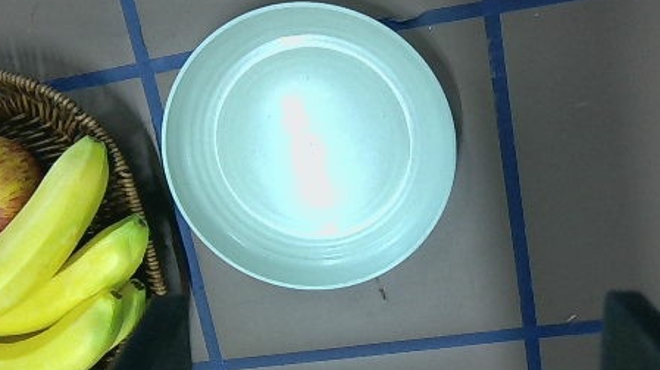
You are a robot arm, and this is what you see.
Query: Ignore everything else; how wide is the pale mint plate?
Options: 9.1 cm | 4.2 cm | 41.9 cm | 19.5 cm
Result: 19.5 cm
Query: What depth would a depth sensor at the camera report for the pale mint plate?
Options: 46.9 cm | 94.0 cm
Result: 46.9 cm
